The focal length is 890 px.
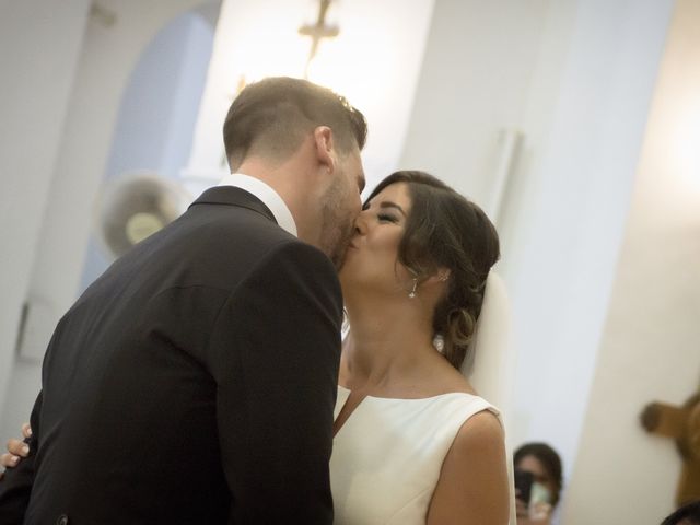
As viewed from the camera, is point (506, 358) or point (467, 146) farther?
point (467, 146)

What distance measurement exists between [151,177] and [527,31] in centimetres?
233

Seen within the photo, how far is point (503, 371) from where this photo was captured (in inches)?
100

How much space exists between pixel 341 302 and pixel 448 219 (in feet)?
2.75

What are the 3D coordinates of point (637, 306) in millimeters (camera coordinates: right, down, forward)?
(1467, 226, 4551)

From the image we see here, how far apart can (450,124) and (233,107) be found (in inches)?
108

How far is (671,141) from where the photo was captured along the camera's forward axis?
4.57 meters

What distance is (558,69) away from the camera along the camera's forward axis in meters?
5.00

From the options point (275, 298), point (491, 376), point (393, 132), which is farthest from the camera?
point (393, 132)

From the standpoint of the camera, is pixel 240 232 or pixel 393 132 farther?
pixel 393 132

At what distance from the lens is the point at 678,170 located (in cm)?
459

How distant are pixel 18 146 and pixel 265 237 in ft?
10.3

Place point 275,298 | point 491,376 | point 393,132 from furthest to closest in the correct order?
point 393,132 > point 491,376 > point 275,298

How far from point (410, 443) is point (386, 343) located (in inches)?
12.5

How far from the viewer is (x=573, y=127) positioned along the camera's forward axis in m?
4.93

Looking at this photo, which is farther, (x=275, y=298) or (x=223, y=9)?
(x=223, y=9)

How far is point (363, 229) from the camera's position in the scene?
245 cm

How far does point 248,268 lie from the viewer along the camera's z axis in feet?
5.33

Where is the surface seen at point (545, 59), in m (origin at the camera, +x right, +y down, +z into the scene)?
(1.10, -1.14, 5.02)

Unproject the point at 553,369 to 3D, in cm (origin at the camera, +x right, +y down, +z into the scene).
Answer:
(110, 58, 482)

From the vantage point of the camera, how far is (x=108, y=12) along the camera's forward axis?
481cm

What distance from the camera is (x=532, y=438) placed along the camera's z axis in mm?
4816

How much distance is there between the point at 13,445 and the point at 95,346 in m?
0.54
